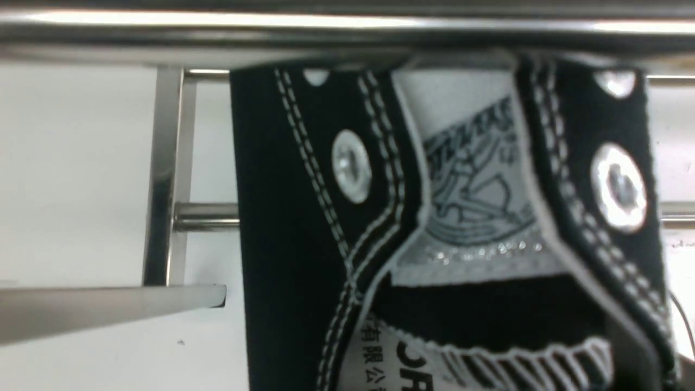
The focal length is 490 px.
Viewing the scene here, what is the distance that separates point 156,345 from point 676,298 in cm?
27.5

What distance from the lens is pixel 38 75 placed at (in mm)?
277

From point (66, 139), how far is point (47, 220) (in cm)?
4.6

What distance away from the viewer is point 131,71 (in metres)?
0.278

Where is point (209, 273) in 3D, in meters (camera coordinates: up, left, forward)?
(-0.038, 0.074, 0.259)

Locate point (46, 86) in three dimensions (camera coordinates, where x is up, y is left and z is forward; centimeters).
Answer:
(6.5, 17.0, 27.6)

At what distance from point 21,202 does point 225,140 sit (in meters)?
0.113

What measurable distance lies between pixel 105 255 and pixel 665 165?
31.1 cm

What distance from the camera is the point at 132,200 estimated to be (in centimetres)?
26.6

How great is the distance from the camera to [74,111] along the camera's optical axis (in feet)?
0.899

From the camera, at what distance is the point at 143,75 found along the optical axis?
278 mm

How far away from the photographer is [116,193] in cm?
26.7

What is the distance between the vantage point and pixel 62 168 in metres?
0.268

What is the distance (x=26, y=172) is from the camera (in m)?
0.267

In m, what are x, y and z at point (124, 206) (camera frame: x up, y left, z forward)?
(-0.003, 0.122, 0.265)

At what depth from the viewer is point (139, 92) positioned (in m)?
0.277

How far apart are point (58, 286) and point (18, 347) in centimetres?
3.5

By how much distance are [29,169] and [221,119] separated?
4.19 inches
